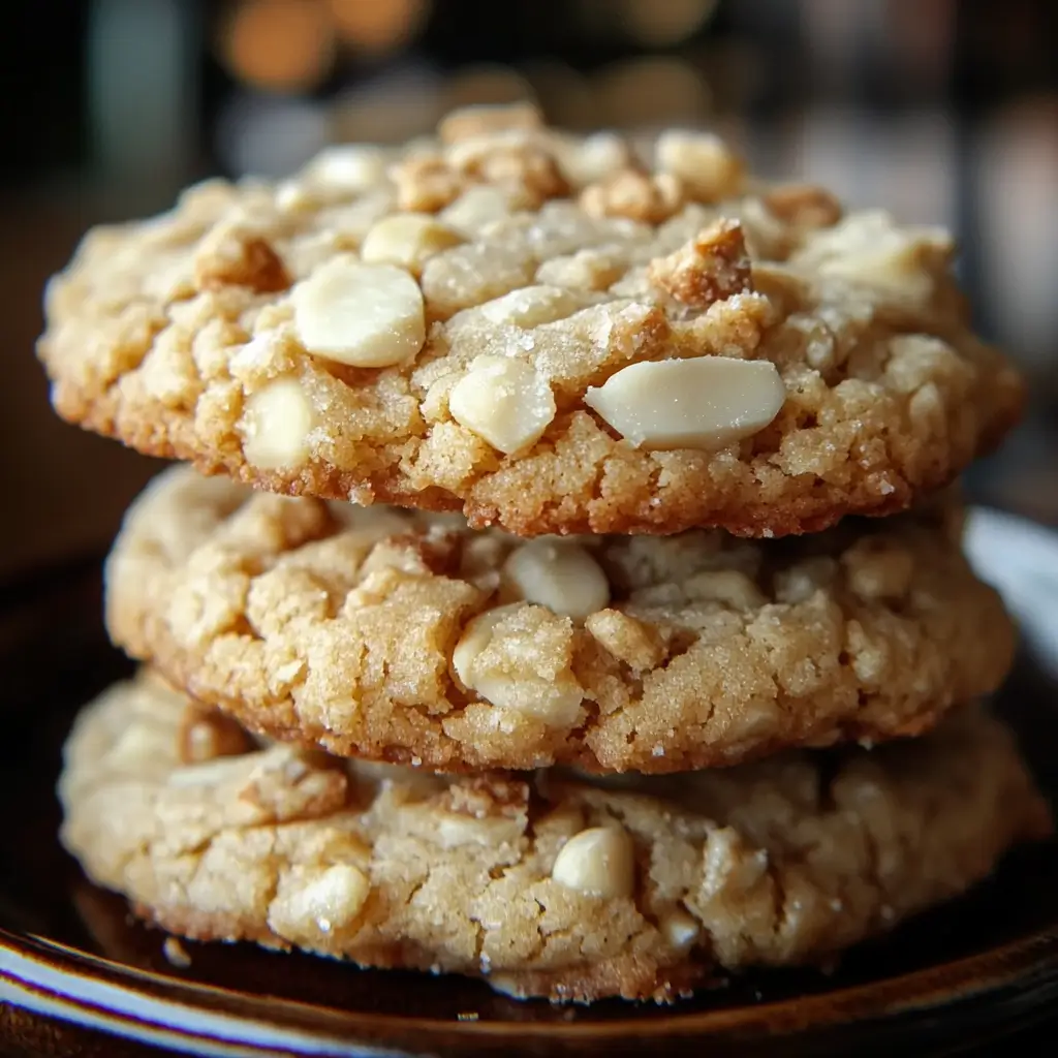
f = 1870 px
Prompt: What distance is the top cookie @ <535, 338> from the camera at in cm?
Response: 14.3 cm

Prompt: How far back from the lens is the white chocolate chip @ <690, 401> in cm?
Response: 14.0 cm

Prompt: Guess how far the bottom cookie @ <533, 849> is from the lens. (Unit: cm)
Response: 15.0 cm

Prompt: How far away does the middle cookie @ <545, 633> sit from the point where this was shot in cm?
Response: 14.4 cm

